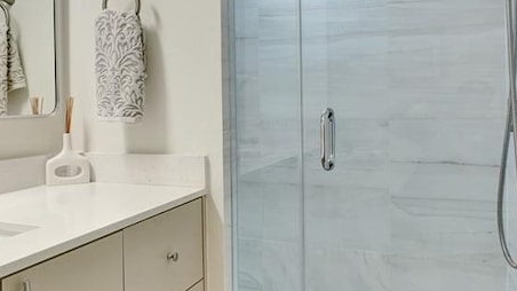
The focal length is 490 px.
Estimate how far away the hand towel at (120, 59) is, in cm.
167.1
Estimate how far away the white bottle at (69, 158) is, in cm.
177.6
